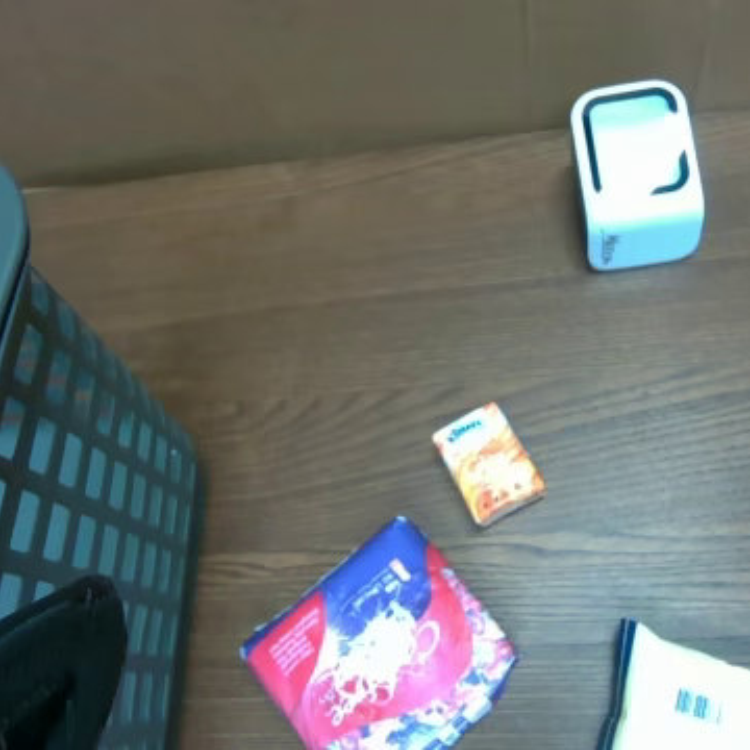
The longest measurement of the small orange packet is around seventy-five millimetres.
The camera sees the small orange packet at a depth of four hundred seventy millimetres.
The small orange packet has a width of fifty-two millimetres.
